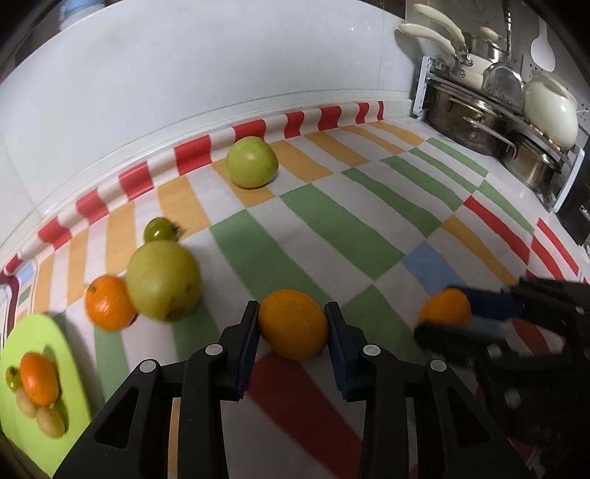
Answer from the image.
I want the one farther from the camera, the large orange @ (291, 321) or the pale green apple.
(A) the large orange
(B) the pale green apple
(B) the pale green apple
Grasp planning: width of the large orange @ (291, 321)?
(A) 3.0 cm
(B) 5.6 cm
(A) 3.0 cm
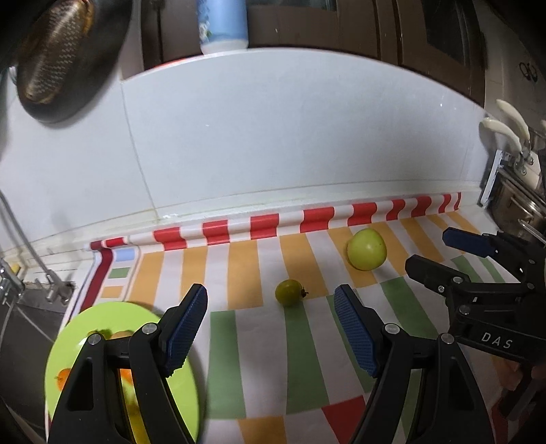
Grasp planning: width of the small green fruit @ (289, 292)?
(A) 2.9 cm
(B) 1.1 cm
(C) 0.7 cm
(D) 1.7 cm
(A) 2.9 cm
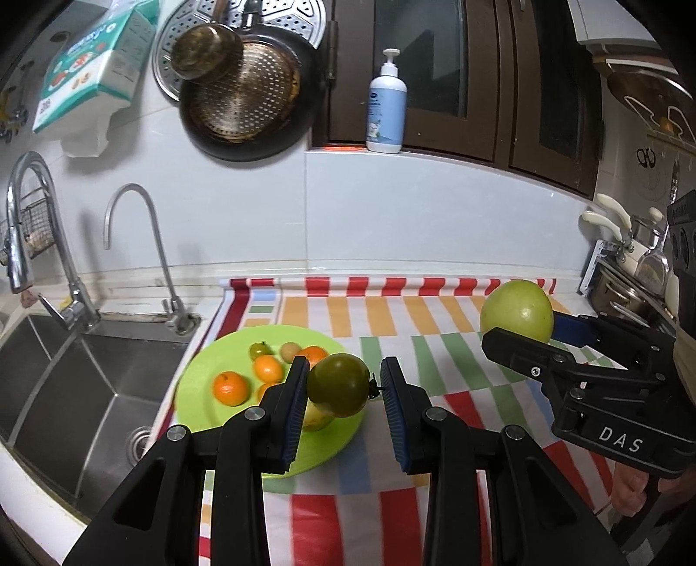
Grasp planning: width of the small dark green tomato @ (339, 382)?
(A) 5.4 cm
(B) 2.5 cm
(B) 2.5 cm
